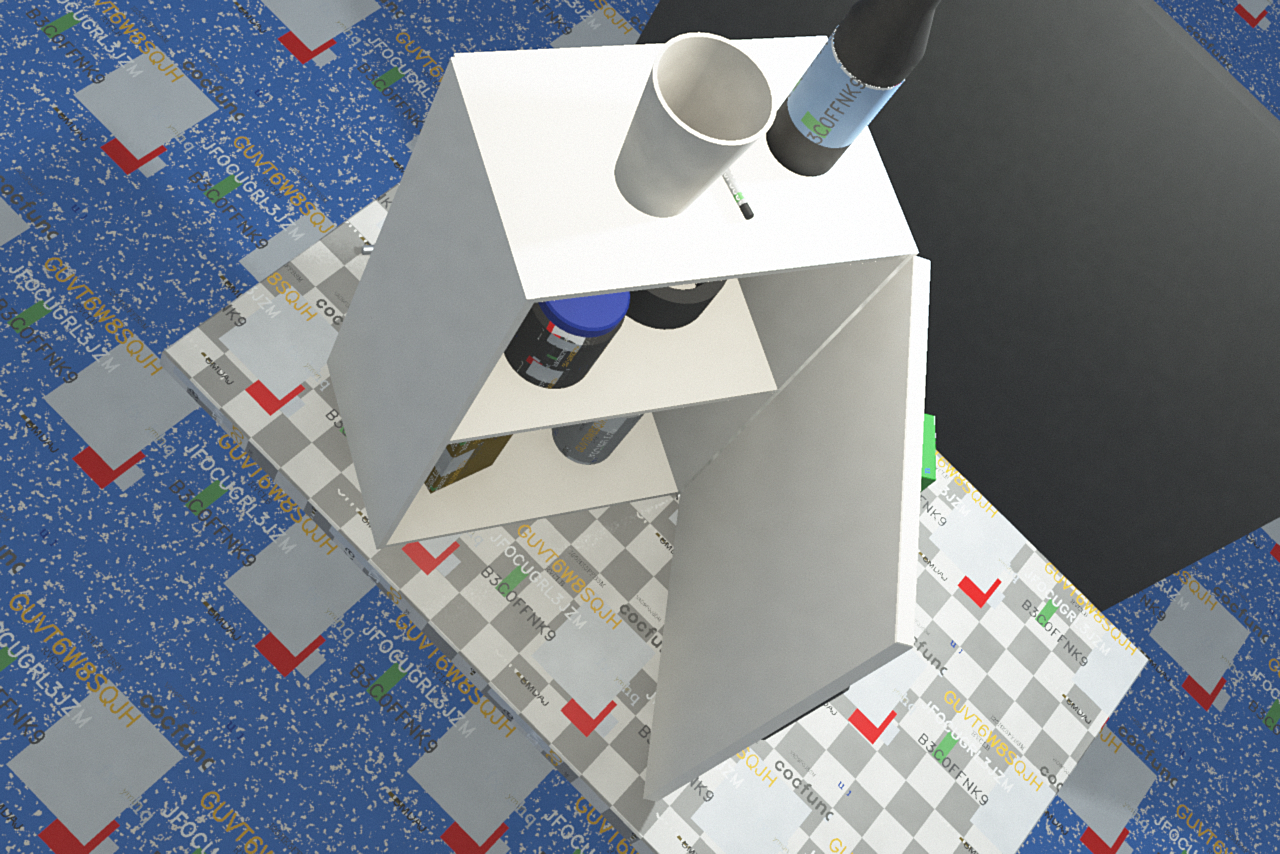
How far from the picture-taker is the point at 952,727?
1636mm

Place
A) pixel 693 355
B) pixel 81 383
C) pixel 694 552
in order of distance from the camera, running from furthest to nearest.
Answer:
pixel 81 383 → pixel 694 552 → pixel 693 355

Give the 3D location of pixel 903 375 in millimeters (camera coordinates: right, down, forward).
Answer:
(192, -38, 1182)

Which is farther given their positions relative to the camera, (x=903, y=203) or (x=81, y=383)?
(x=81, y=383)

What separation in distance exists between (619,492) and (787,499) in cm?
30.1

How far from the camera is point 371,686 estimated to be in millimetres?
2343

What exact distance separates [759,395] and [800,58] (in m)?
0.322

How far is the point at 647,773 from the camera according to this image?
4.901 feet

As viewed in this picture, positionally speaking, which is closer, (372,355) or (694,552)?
(372,355)

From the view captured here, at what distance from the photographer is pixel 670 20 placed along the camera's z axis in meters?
1.979

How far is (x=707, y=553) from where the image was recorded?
1500 mm

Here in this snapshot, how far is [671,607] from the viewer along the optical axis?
61.41 inches

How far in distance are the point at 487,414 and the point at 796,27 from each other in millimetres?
765

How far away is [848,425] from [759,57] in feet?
0.962

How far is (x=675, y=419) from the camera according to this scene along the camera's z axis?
1611 mm

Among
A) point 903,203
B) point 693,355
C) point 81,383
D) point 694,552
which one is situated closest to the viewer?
point 693,355

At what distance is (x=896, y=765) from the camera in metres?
1.596

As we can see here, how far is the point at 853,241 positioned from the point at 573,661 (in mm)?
526

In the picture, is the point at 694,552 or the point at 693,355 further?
the point at 694,552

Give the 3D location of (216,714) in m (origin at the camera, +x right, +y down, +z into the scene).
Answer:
(-0.589, 0.400, 2.250)

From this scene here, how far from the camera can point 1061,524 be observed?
2072mm

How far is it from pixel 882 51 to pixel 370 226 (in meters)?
0.703

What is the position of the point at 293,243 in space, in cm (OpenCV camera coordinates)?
(-55.6, -29.5, 259.8)
